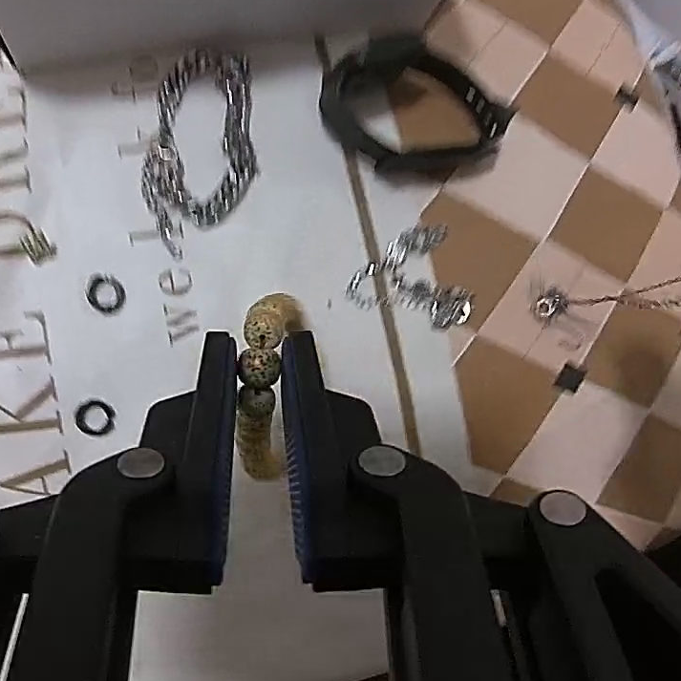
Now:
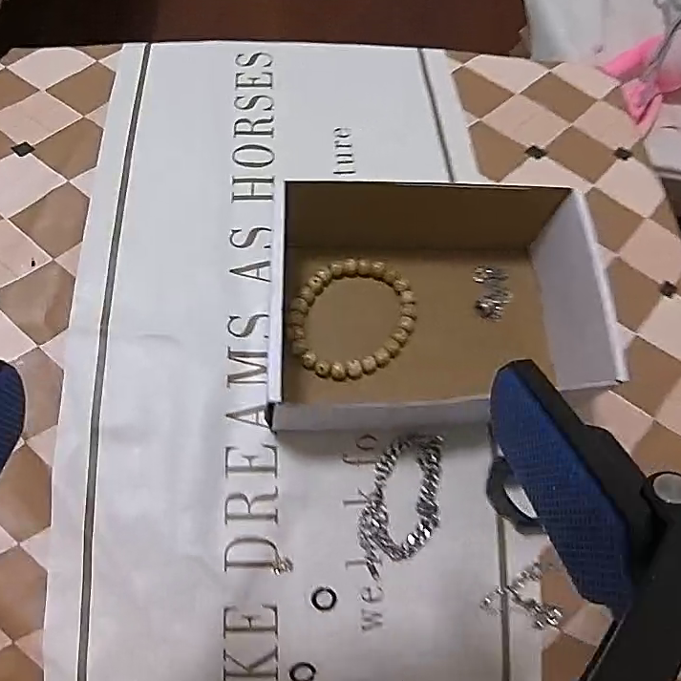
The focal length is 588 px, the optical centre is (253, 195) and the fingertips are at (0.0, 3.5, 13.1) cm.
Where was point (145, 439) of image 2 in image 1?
out of view
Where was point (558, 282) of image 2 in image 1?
out of view
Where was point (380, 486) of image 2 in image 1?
[167, 122]
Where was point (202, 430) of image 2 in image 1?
out of view
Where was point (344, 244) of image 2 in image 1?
out of view
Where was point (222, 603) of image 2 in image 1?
out of view
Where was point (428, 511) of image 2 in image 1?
[239, 150]
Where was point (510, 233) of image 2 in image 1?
out of view
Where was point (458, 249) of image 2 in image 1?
out of view
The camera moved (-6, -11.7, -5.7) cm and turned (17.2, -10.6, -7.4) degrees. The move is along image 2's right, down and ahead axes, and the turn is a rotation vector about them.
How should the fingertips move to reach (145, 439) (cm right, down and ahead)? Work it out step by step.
Match in image 1: out of view, so can't triangulate
Depth: about 29.8 cm
Right of the camera: about -5.9 cm
Down from the camera: about 13.3 cm
Offset = (right, down, depth) - fingertips = (-5.9, 13.3, 29.8) - (0.0, 3.5, 13.1) = (-5.9, 9.8, 16.7) cm
Between the fingers? no
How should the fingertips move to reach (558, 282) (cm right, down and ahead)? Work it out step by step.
Match in image 1: out of view, so can't triangulate
Depth: about 32.0 cm
Right of the camera: about 18.5 cm
Down from the camera: about 5.3 cm
Offset = (right, down, depth) - fingertips = (18.5, 5.3, 32.0) - (0.0, 3.5, 13.1) = (18.5, 1.8, 18.9) cm
Between the fingers? no
